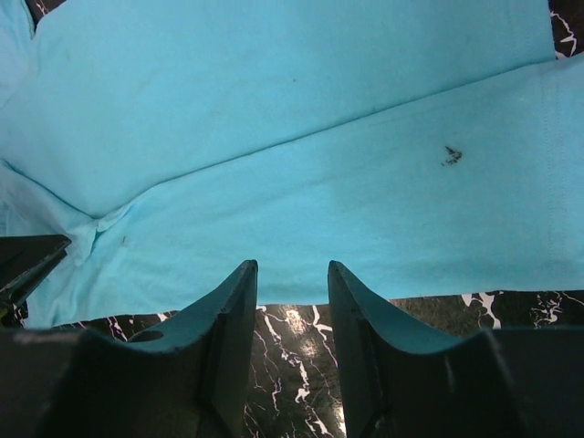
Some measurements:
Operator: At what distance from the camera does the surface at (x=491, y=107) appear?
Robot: From the lens, the surface at (x=491, y=107) is about 7.9 in away.
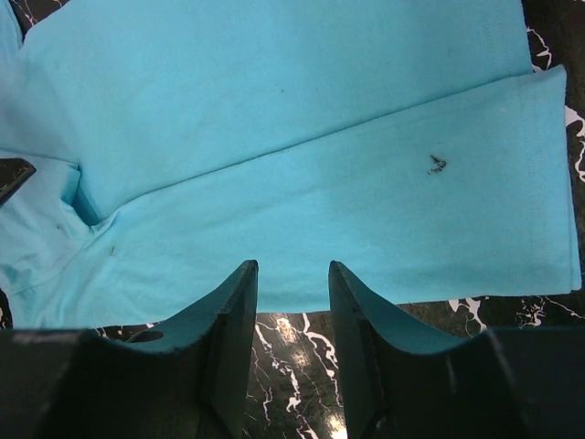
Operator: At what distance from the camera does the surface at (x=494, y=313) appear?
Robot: From the lens, the surface at (x=494, y=313) is about 9.4 in away.
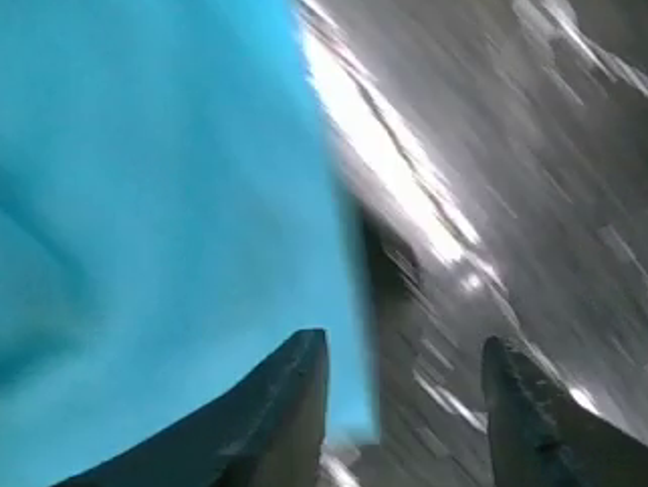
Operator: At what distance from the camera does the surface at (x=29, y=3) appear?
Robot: From the lens, the surface at (x=29, y=3) is about 5.4 in away.
